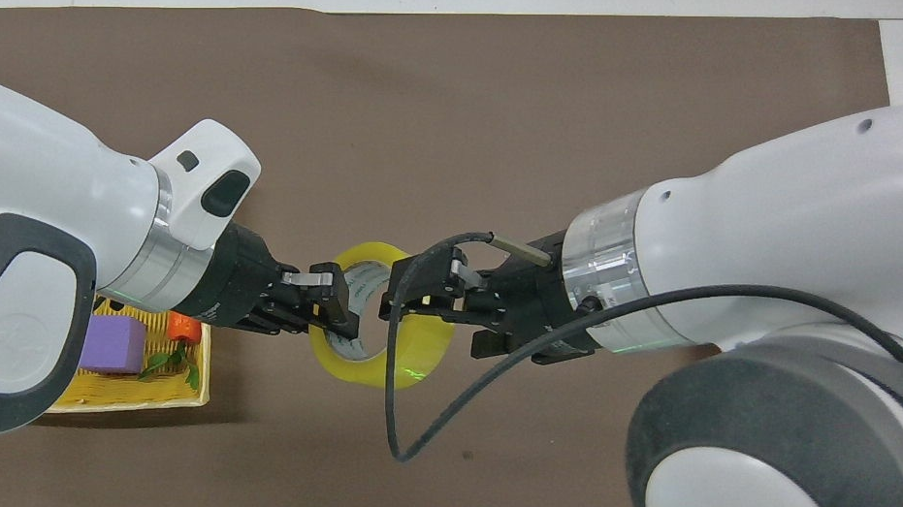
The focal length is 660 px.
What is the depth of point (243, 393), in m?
0.858
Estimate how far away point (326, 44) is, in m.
0.913
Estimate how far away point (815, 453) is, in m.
0.212
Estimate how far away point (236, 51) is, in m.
0.925
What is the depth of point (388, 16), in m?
0.933
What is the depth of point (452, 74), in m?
0.915
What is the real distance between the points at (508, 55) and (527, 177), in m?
0.178
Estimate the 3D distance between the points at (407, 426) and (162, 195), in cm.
54.9
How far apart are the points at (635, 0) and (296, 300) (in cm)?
74.6
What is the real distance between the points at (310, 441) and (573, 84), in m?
0.603
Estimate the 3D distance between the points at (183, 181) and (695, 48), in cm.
82.0
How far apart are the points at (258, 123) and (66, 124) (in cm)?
55.4
